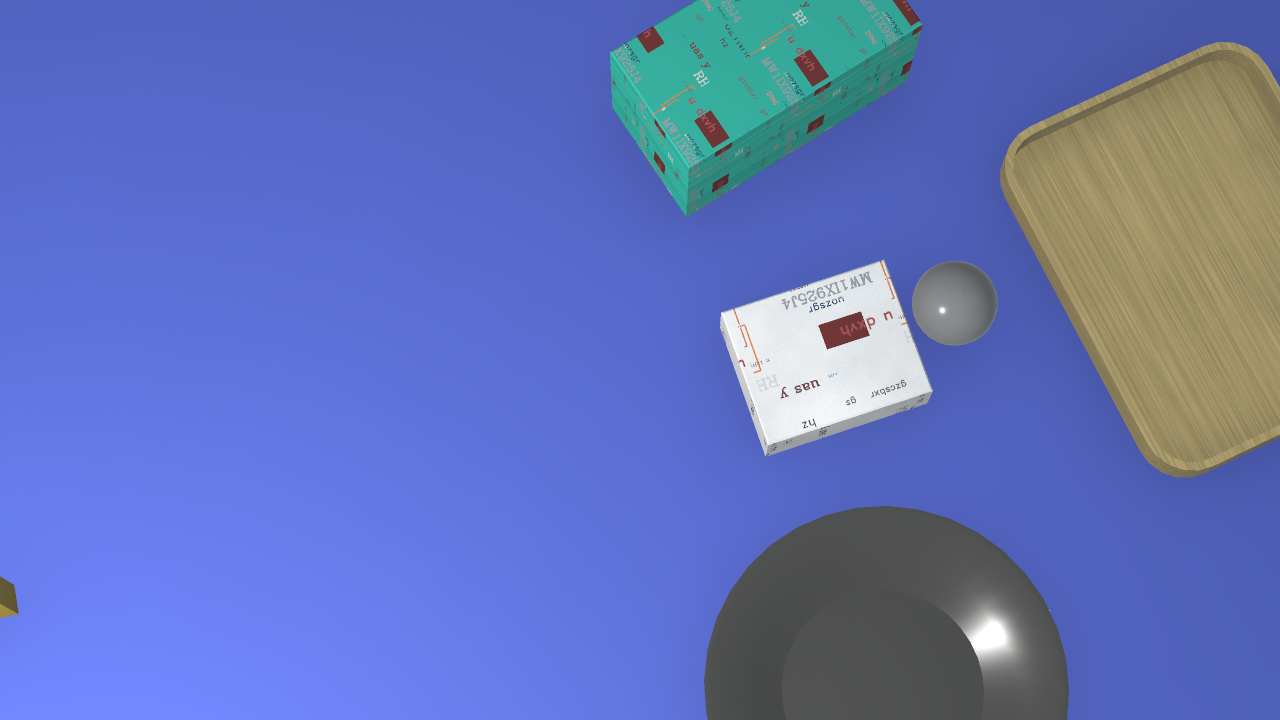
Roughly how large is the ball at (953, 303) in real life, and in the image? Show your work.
True size ≈ 3.9 cm
Edges: (912, 303), (997, 303)
Apparent size = 997 - 912 = 85 px
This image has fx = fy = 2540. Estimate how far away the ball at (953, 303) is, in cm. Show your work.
Distance = focal length × true size / apparent size = 2540 × 3.9 / 85 = 116.5 cm
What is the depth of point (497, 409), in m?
1.198
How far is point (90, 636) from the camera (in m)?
1.174
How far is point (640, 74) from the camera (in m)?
1.155
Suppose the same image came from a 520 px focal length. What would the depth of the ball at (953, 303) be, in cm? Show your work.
Distance = focal length × true size / apparent size = 520 × 3.9 / 85 = 23.9 cm
